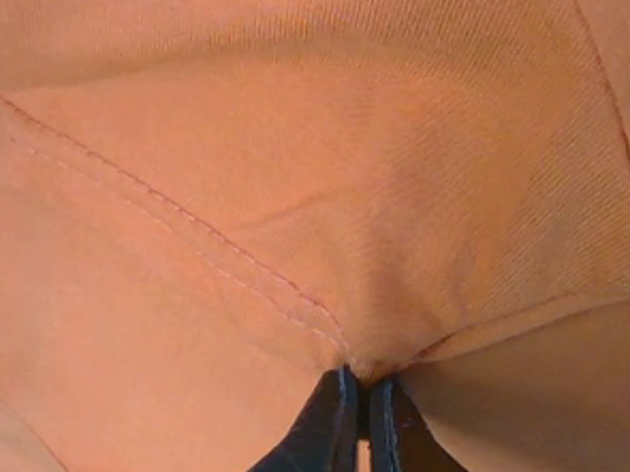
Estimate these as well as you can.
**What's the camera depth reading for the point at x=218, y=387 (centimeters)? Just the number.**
19.0

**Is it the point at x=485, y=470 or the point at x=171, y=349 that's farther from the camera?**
point at x=171, y=349

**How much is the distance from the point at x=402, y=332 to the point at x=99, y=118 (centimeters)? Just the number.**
7.4

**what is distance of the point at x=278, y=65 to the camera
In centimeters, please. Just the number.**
13.2

